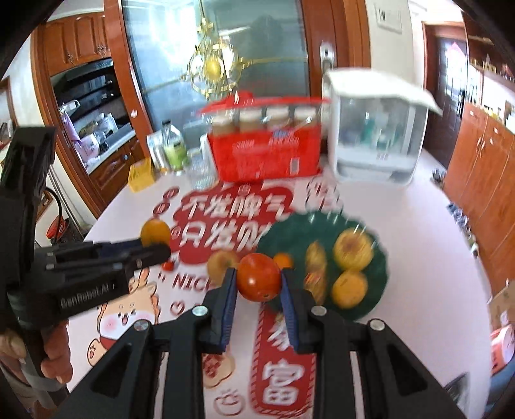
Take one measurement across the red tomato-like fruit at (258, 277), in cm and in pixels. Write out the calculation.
Actual span ≈ 3.0 cm
Opposite edges: (258, 253), (258, 301)
Span in the image = 301 - 253 = 48 px
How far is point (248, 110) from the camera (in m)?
0.422
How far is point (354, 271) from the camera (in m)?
0.288
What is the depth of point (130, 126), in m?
1.392
